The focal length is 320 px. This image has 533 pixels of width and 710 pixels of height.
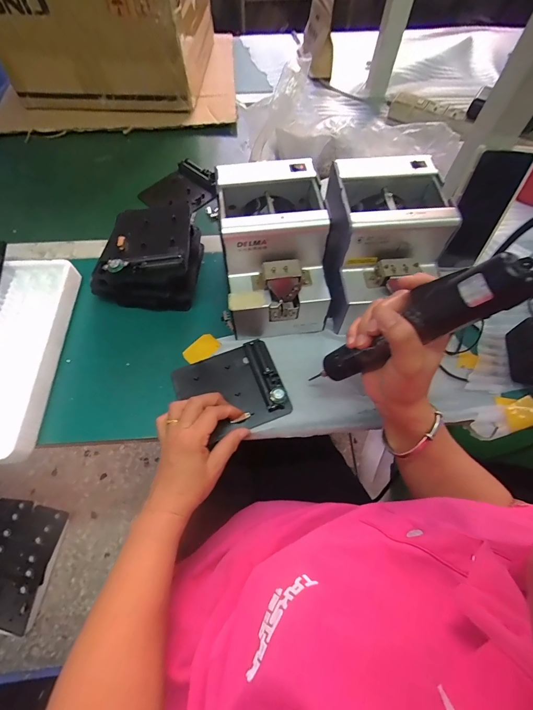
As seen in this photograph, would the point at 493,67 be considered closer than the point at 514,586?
No

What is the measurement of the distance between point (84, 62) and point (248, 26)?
60.41 inches

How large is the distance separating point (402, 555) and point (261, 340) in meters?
0.305

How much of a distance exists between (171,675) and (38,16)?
1.009 metres

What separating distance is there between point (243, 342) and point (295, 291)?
0.106 metres

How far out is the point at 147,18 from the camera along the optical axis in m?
0.580

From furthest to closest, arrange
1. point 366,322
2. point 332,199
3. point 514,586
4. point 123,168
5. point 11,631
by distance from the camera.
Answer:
point 11,631 > point 123,168 > point 332,199 > point 366,322 > point 514,586

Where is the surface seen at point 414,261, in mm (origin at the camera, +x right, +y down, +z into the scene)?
(177, -112, 388)

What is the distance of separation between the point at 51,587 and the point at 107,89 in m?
1.297

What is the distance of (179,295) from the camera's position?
470 millimetres

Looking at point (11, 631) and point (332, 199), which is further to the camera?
point (11, 631)

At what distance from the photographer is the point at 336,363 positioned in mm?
347

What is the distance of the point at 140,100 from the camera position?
700 mm

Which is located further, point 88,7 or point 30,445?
point 88,7

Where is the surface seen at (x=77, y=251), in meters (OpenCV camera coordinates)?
(-0.317, -0.173, 0.541)

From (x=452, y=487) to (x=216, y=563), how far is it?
0.871 ft

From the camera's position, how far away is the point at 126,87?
0.678 meters

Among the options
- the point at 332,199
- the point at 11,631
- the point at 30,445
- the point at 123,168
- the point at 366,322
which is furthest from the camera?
the point at 11,631

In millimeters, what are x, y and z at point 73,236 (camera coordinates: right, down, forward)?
(-338, -208, 568)

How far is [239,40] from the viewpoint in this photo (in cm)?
90.7

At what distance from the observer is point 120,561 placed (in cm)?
29.3

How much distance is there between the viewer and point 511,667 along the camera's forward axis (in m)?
0.126

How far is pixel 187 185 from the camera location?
2.003 ft
